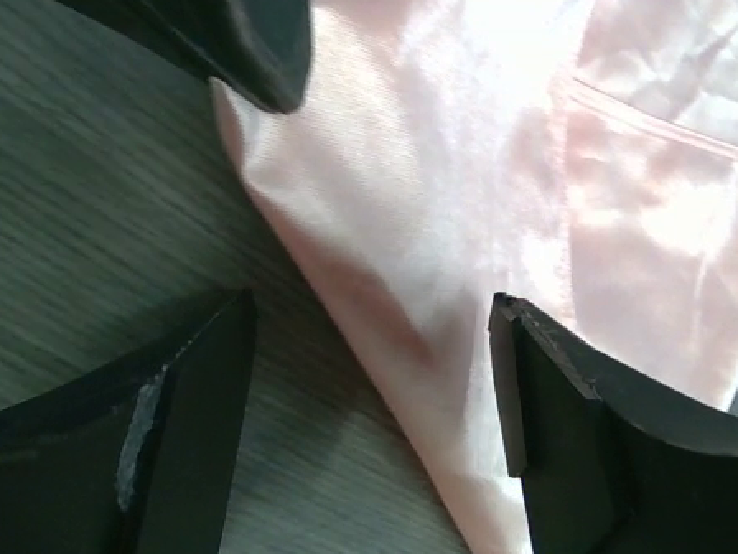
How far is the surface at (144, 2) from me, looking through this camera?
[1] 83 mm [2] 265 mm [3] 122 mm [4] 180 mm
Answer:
1
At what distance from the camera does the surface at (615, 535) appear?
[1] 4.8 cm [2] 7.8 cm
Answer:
2
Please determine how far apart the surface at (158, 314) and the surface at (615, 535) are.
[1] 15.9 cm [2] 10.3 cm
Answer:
2
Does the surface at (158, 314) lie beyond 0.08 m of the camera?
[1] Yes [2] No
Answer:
1
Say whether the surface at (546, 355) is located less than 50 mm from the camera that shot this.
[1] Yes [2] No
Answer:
2
